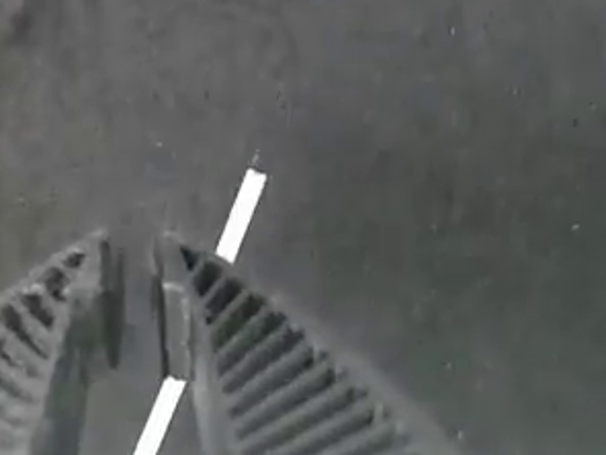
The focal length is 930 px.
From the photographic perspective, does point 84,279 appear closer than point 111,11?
Yes

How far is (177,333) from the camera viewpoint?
0.400ft

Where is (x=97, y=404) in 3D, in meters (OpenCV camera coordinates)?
(-0.038, 0.032, 0.170)

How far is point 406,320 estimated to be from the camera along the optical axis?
174 mm

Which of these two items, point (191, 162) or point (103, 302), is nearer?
point (103, 302)

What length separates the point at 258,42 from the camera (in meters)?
0.176

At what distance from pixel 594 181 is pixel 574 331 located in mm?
27

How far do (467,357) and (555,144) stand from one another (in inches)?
1.67

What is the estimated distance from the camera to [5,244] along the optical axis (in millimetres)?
171

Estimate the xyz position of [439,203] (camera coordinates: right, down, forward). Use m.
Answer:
(0.025, -0.005, 0.176)

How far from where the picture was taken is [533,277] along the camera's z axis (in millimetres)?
176

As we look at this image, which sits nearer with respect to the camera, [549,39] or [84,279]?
[84,279]

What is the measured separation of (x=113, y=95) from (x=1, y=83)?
22 millimetres

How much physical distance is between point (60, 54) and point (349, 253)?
6.7 cm

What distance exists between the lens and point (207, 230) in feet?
0.569

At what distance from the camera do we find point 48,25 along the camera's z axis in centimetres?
17.5

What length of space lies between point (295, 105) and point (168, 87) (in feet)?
0.081

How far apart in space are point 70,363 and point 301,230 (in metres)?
0.071

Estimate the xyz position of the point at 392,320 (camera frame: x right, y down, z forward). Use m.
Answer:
(0.016, 0.017, 0.174)

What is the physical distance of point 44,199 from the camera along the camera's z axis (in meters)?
0.172

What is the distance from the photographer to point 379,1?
178 millimetres
